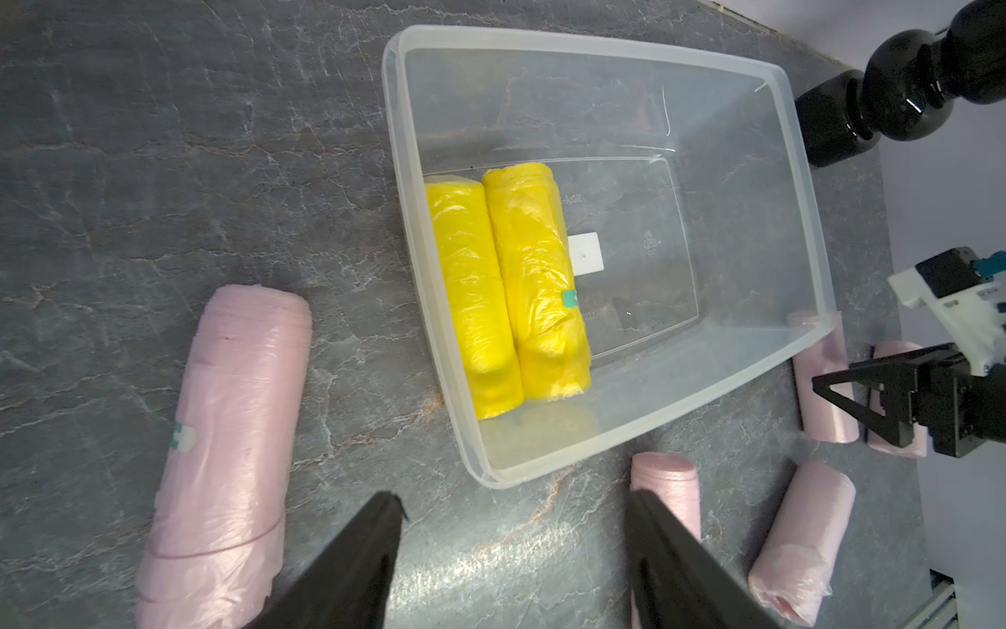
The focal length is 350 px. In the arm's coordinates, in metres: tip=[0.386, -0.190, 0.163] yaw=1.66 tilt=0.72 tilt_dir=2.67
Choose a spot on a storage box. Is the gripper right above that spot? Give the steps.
Storage box: pixel (652, 218)
Where the gripper would land: (409, 421)
Error right in the picture ≈ 0.215 m
Error up in the picture ≈ 0.156 m
Picture right, in the arm's axes = (cos(yaw), sin(yaw)) = (cos(1.66), sin(1.66)) = (-0.089, 0.996)
Picture up, in the arm's axes = (-sin(yaw), cos(yaw)) = (-0.996, -0.089)
Move = error right · picture right + error up · picture up = 0.215 · (-0.089, 0.996) + 0.156 · (-0.996, -0.089) = (-0.175, 0.200) m
Target = tip + move = (0.386, -0.190) + (-0.175, 0.200) = (0.211, 0.010) m
Distance to move = √((-0.175)² + 0.200²) = 0.266 m
Lined up (within 0.02 m)? 0.266 ≥ 0.02, so no
